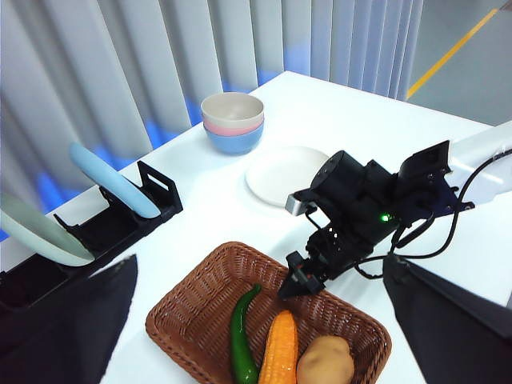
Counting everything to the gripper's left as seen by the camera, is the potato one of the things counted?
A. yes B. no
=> B.
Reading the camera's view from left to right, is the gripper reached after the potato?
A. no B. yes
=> A.
